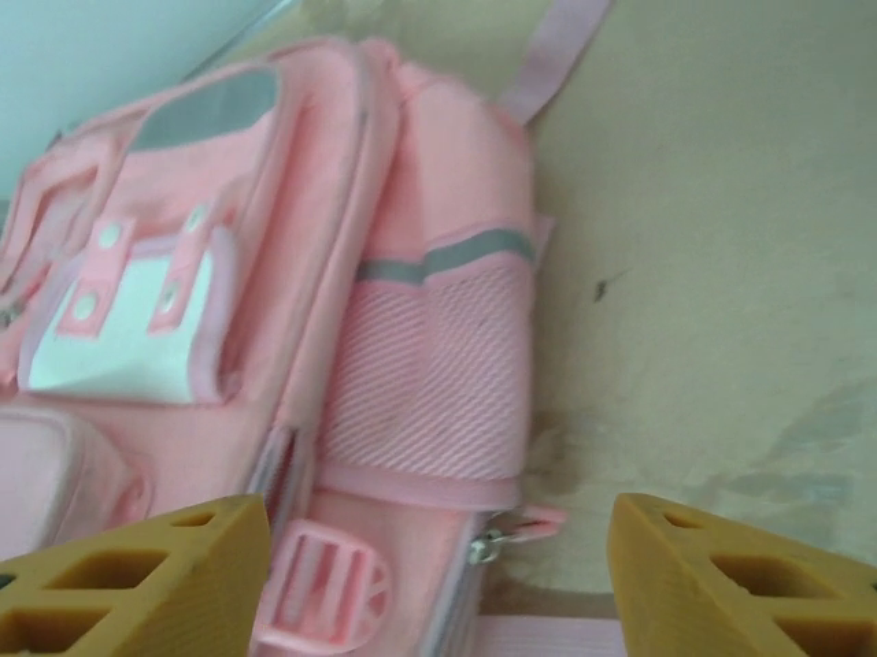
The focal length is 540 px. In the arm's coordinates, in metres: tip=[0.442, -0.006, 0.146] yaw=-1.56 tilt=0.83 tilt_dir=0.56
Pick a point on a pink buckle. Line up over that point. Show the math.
Pink buckle: at (107, 249)
Spot straight below the gripper: (612, 477)
Offset right in the image ≈ -0.188 m
Offset up in the image ≈ 0.096 m
Image right, in the arm's axes = (cos(yaw), sin(yaw)) = (cos(-1.56), sin(-1.56)) = (0.011, -1.000)
Image up, in the arm's axes = (-sin(yaw), cos(yaw)) = (1.000, 0.011)
Move = offset right · image right + offset up · image up = -0.188 · (0.011, -1.000) + 0.096 · (1.000, 0.011) = (0.094, 0.189) m
Target = tip + move = (0.442, -0.006) + (0.094, 0.189) = (0.536, 0.183) m
Length of the move = √(0.094² + 0.189²) = 0.211 m
Lined up already (within 0.02 m)? 0.211 ≥ 0.02, so no
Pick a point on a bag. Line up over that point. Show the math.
Bag: at (189, 240)
Spot straight below the gripper: (612, 477)
Offset right in the image ≈ -0.127 m
Offset up in the image ≈ 0.087 m
Image right, in the arm's axes = (cos(yaw), sin(yaw)) = (cos(-1.56), sin(-1.56)) = (0.011, -1.000)
Image up, in the arm's axes = (-sin(yaw), cos(yaw)) = (1.000, 0.011)
Move = offset right · image right + offset up · image up = -0.127 · (0.011, -1.000) + 0.087 · (1.000, 0.011) = (0.086, 0.128) m
Target = tip + move = (0.442, -0.006) + (0.086, 0.128) = (0.528, 0.122) m
Length of the move = √(0.086² + 0.128²) = 0.154 m
Lined up already (within 0.02 m)? 0.154 ≥ 0.02, so no
